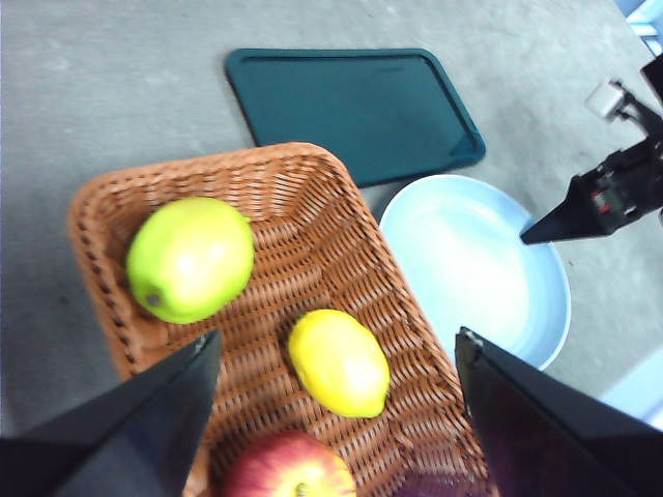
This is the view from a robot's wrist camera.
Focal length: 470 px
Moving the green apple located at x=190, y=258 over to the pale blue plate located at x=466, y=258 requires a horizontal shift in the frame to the right.
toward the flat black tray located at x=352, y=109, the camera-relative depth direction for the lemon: farther
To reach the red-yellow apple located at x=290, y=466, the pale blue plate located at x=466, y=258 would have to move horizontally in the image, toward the left.
